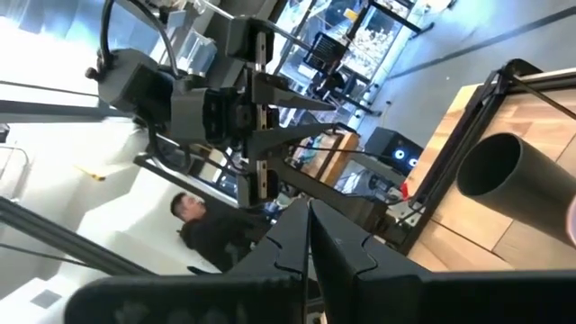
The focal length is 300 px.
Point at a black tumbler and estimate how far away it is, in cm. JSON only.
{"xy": [510, 178], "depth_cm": 27.3}
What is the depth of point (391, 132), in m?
2.133
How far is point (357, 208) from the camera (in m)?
0.634
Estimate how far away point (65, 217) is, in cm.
366.4
